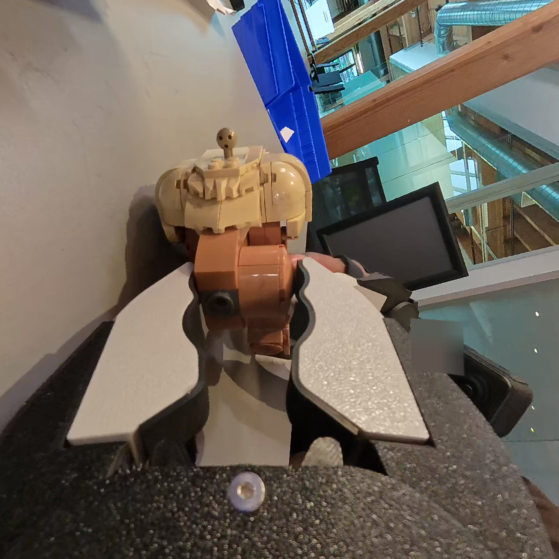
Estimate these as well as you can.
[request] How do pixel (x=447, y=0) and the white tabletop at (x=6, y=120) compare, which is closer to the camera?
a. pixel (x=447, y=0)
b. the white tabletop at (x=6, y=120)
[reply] b. the white tabletop at (x=6, y=120)
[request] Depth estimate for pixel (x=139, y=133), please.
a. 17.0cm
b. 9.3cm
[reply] a. 17.0cm
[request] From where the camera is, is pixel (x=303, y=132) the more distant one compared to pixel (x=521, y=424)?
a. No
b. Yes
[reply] a. No
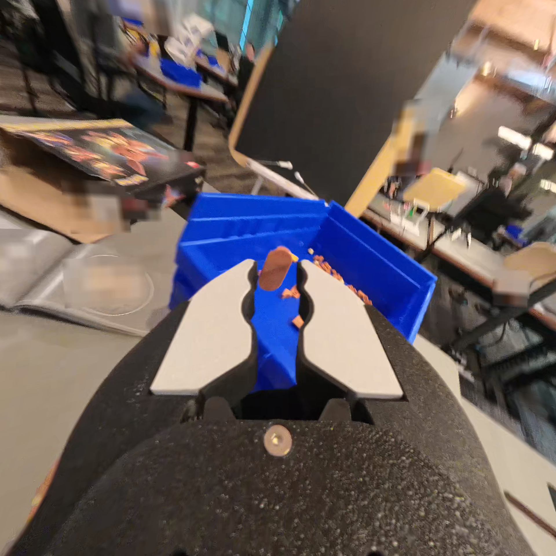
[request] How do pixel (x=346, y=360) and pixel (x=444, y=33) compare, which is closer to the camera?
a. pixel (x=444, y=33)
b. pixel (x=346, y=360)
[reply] b. pixel (x=346, y=360)
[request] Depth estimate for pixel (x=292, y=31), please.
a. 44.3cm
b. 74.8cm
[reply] a. 44.3cm
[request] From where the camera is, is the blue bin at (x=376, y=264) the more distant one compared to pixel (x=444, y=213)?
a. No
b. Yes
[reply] a. No
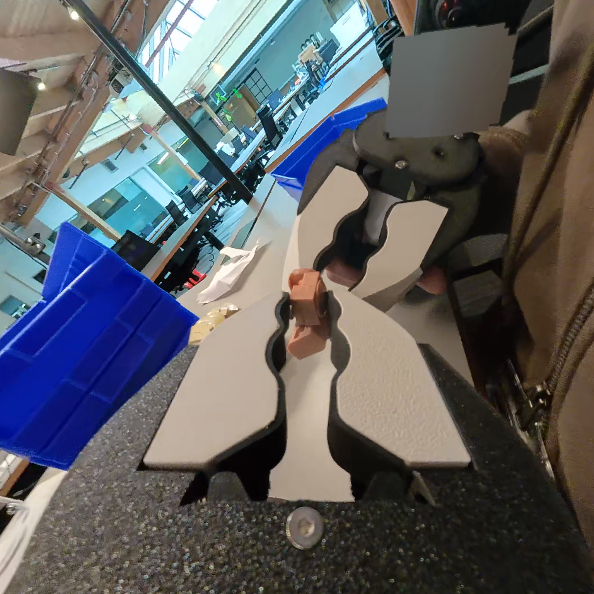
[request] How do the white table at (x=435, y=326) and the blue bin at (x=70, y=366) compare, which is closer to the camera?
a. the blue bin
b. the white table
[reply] b. the white table
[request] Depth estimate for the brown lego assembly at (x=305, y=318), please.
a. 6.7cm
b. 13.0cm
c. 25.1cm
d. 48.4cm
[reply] b. 13.0cm
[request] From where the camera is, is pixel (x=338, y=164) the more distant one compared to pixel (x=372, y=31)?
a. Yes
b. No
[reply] b. No
